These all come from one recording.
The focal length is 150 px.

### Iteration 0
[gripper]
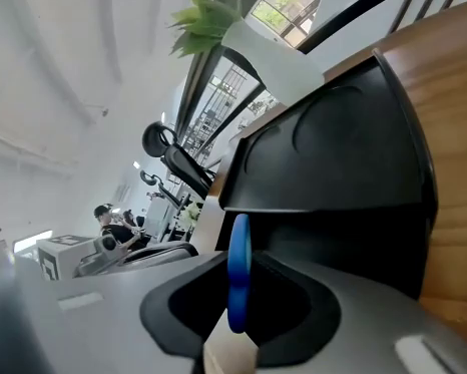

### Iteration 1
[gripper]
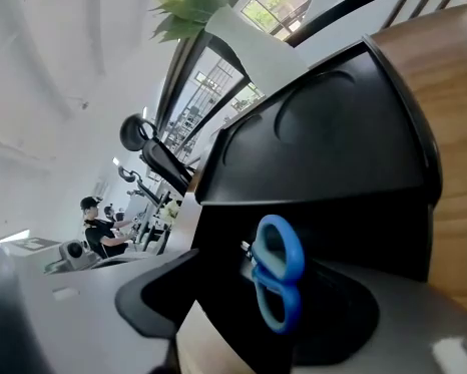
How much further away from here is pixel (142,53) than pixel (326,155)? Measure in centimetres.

330.0 cm behind.

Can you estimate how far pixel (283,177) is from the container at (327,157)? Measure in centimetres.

~4.0 cm

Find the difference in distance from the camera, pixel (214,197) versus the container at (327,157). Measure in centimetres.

11.8 cm, approximately.

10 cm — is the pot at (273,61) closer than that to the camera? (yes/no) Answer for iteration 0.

No.

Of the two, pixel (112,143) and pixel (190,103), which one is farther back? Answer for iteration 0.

Probably pixel (112,143).

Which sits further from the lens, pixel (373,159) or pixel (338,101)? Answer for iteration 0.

That would be pixel (338,101).

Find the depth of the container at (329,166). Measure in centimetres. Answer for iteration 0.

I'd estimate 10.8 cm.

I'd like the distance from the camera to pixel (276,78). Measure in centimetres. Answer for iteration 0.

Somewhere near 22.6 cm.

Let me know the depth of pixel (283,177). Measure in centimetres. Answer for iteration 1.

Close to 12.0 cm.

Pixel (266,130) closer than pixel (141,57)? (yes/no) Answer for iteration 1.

Yes.

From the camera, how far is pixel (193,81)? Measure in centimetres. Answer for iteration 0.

49.4 cm or so.

